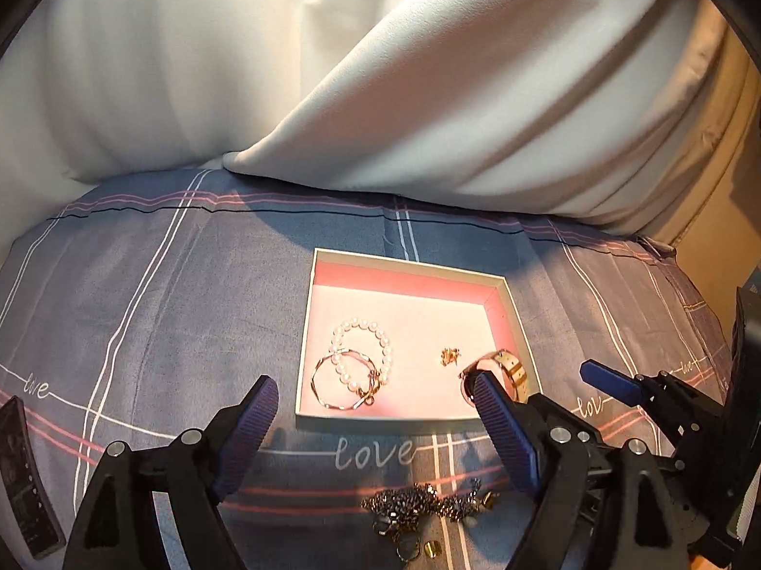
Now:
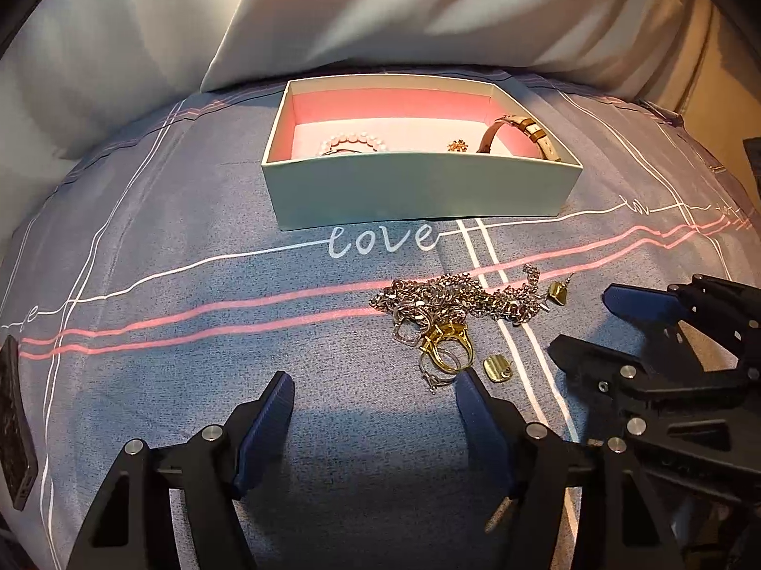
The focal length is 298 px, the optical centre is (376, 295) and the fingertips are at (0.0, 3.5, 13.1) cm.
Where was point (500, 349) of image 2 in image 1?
[437, 537]
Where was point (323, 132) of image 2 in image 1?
[338, 305]
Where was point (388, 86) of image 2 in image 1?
[404, 271]
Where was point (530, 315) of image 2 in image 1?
[465, 516]
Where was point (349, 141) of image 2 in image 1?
[360, 327]
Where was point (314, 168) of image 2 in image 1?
[336, 419]
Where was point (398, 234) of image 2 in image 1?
[386, 450]
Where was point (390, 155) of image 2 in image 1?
[390, 421]
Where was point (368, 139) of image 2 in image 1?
[378, 331]
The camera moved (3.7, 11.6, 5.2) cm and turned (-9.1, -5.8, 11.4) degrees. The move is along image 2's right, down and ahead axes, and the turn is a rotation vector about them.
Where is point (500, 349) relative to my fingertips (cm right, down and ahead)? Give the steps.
Same point in image 1: (437, 537)
Lens distortion: too large to triangulate
Depth ≈ 13.5 cm
Right of the camera ≈ 6.1 cm
Down from the camera ≈ 2.6 cm
From the fingertips = (right, down, depth) − fingertips = (6.1, 2.6, 13.5) − (0.0, 3.5, 13.1) = (6.1, -0.9, 0.4) cm
Would closing now pinch that exact spot? no
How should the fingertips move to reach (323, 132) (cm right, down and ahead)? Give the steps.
Same point in image 1: (338, 305)
Lens distortion: too large to triangulate
Depth ≈ 23.6 cm
Right of the camera ≈ -4.8 cm
Down from the camera ≈ -14.7 cm
From the fingertips = (right, down, depth) − fingertips = (-4.8, -14.7, 23.6) − (0.0, 3.5, 13.1) = (-4.8, -18.2, 10.5) cm
Would closing now pinch that exact spot? no
